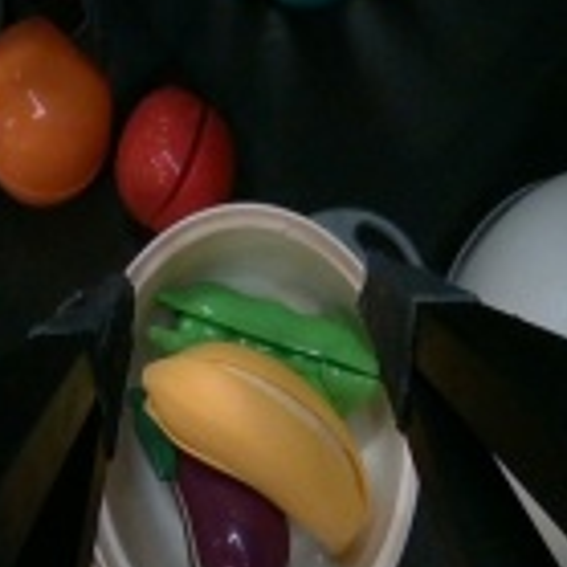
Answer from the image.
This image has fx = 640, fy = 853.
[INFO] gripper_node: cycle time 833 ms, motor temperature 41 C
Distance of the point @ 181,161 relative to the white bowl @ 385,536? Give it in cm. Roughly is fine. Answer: 13 cm
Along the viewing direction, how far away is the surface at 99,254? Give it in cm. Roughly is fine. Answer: 28 cm
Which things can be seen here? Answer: There is a pale container holding a toy banana, a green pea pod and a purple eggplant, with an orange toy, a red toy, a rounded white object and part of a grey object around it, and the gripper's dark jaws at the sides.
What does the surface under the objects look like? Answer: The objects are on a dark, nearly black surface.
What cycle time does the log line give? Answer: The log line gives a cycle time of 833 ms.
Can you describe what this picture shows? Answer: A gripper's two dark jaws are positioned at either side of a pale container of toy food, with more toy produce lying on the dark surface beyond it.
